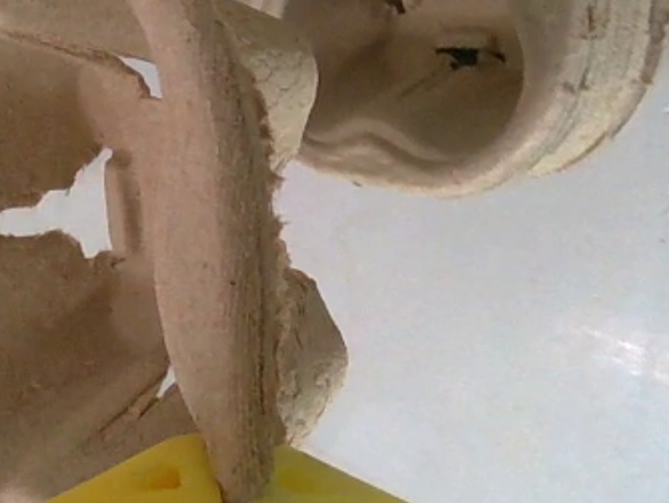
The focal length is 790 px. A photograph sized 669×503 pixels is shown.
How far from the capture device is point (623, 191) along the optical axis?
0.793 ft

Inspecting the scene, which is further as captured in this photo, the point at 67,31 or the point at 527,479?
the point at 527,479

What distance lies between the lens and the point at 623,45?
16.6cm

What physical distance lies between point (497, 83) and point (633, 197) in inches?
2.43

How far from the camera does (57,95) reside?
131 mm

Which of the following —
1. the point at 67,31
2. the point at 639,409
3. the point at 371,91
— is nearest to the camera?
the point at 67,31

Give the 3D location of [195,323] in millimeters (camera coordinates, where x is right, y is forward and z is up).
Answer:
(-14, 77, -7)

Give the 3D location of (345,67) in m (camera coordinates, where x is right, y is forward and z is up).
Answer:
(0.003, 0.220, 0.052)

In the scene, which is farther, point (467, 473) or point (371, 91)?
point (467, 473)

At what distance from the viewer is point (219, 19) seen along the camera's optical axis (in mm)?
71

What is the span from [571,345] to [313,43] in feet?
0.42

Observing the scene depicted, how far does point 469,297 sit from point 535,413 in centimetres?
4.4

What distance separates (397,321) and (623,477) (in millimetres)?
94

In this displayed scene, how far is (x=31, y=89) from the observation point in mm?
129

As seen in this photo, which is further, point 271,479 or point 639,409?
point 639,409

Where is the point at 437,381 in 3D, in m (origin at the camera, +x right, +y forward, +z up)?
(0.038, 0.309, -0.049)

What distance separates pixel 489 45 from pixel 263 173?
0.16 m

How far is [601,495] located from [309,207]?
0.15 metres

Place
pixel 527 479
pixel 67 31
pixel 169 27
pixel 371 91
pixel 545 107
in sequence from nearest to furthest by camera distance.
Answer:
1. pixel 169 27
2. pixel 67 31
3. pixel 545 107
4. pixel 371 91
5. pixel 527 479

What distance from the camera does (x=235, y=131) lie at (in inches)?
2.74

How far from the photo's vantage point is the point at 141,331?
0.429 ft

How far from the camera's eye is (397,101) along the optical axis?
20.8cm

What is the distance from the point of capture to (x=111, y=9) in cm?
8.7
